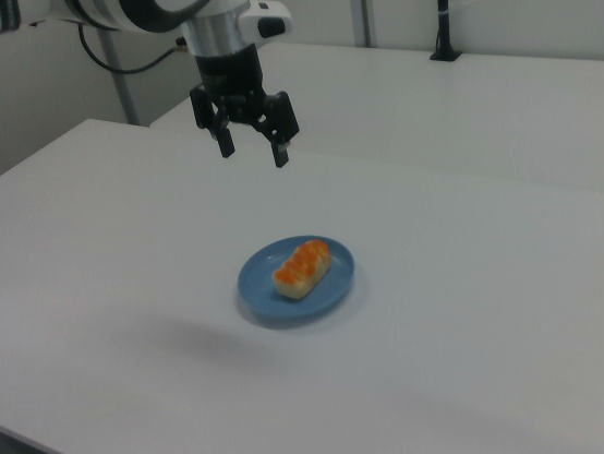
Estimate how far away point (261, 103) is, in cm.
82.8
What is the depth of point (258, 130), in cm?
84.4
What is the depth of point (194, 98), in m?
0.88
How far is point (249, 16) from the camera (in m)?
0.77
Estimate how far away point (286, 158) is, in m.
0.87
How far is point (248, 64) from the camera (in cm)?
80.3
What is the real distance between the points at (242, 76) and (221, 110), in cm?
7.1
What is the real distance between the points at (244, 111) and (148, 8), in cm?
20.3
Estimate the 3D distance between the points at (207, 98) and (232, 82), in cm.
8.8
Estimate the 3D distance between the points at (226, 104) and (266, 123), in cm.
5.8
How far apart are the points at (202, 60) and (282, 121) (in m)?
0.12
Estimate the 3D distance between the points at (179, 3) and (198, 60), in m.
0.13
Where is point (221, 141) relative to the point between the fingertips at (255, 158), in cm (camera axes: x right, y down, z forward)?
-4.6, -2.4, -0.1
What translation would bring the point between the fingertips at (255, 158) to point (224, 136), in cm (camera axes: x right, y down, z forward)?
-4.3, -3.0, 0.1
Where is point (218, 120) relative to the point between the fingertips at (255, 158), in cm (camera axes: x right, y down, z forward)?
-4.4, -4.8, -3.5
